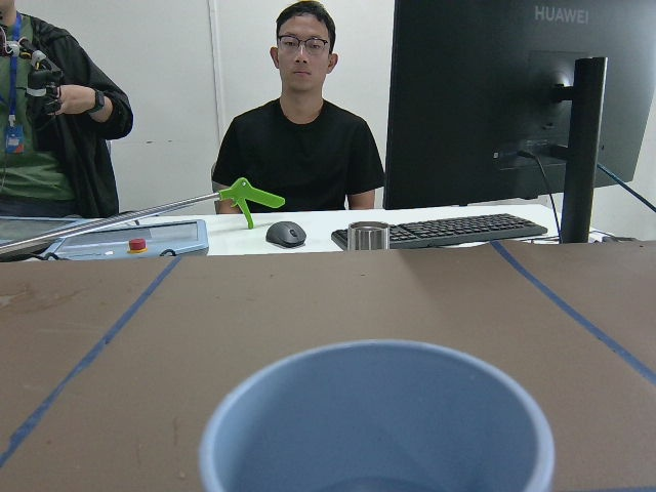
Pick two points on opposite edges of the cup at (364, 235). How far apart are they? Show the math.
True span: about 5.5 cm
Endpoints: (347, 235), (388, 235)
Span in the image = 388 - 347 = 41 px
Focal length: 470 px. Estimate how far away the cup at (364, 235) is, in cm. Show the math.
Depth = focal length * true span / span in the image = 470 * 5.5 / 41 = 63.0 cm
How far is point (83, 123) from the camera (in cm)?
157.6
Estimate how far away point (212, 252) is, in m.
0.95
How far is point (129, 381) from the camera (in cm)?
33.0
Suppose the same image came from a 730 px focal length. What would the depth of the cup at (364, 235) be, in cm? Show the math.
Depth = focal length * true span / span in the image = 730 * 5.5 / 41 = 97.9 cm
